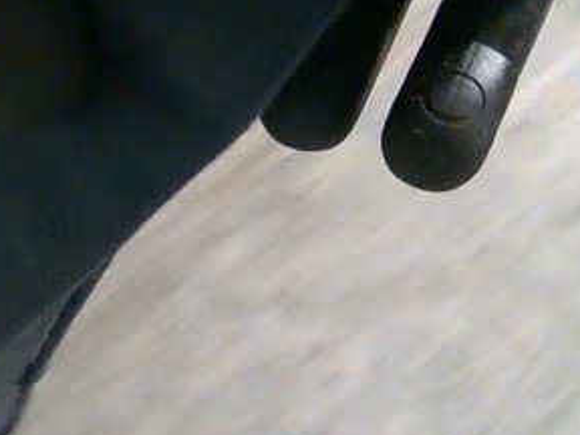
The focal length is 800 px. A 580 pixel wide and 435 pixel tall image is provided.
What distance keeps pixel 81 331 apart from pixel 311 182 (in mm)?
214

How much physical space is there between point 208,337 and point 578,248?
0.969 feet

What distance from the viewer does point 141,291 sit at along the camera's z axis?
23.28 inches

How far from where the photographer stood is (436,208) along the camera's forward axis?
64.7 cm

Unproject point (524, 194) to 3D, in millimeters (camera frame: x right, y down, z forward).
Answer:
(186, -19, 661)

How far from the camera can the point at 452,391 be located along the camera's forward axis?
59.0 centimetres

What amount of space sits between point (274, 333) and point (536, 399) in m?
0.190

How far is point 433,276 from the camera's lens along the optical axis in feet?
2.045

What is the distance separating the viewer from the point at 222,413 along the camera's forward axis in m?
0.563

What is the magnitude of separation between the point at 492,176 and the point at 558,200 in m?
0.054

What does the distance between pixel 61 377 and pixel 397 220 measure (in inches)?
11.11

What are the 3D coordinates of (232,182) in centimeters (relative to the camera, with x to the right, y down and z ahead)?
(-4.7, -2.8, 63.6)

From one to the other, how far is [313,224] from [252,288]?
0.235 feet

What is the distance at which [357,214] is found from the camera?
0.637 meters

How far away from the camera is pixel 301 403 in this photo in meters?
0.573

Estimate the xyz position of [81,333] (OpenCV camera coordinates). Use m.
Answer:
(-0.152, 0.085, 0.573)

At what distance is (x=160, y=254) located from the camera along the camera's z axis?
0.605 m

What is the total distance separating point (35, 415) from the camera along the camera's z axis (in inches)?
21.45
